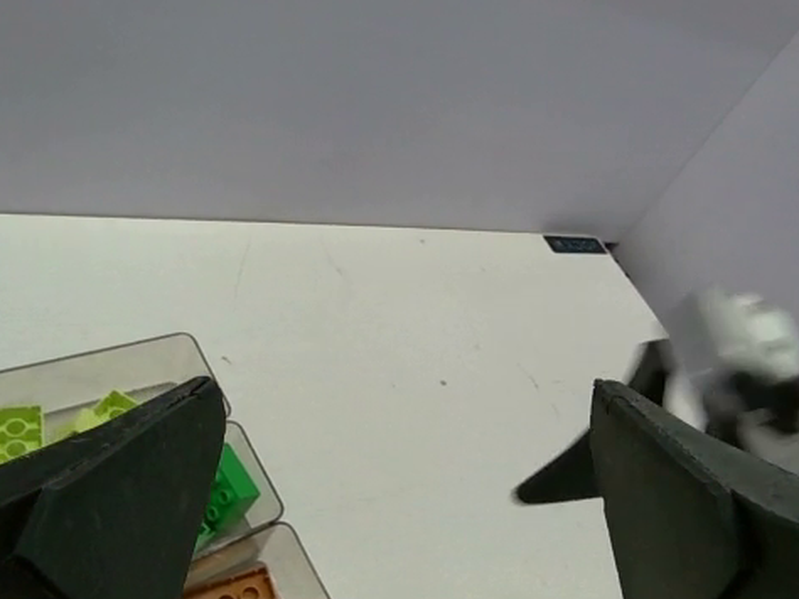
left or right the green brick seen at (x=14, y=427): Left.
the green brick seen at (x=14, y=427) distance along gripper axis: 13.0 centimetres.
